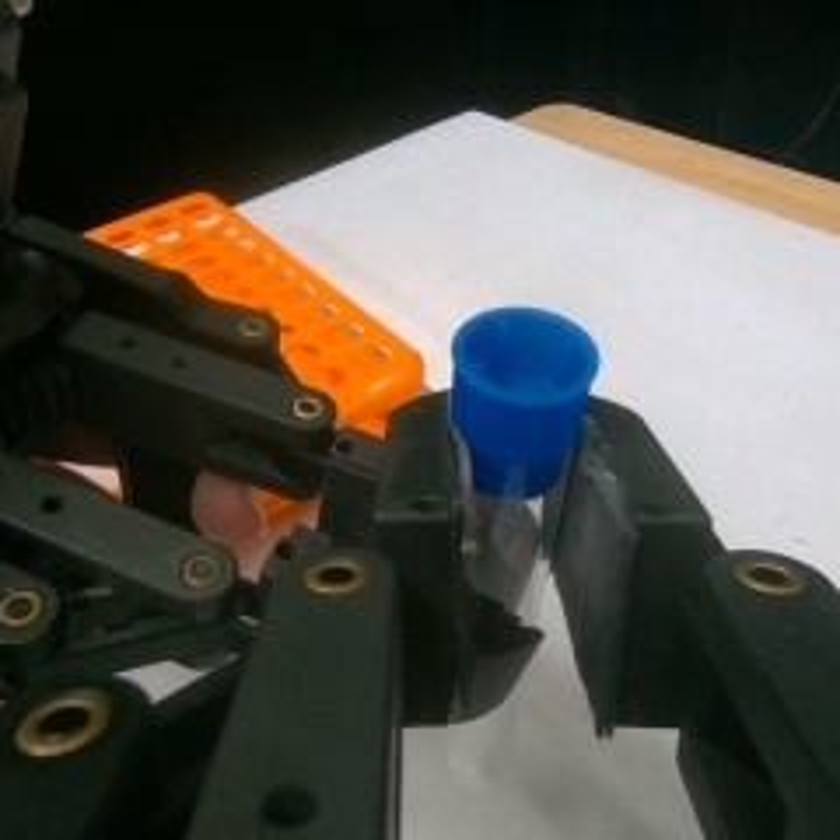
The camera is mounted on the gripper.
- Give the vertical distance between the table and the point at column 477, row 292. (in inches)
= 0
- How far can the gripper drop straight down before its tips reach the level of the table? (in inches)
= 6
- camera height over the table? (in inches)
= 9
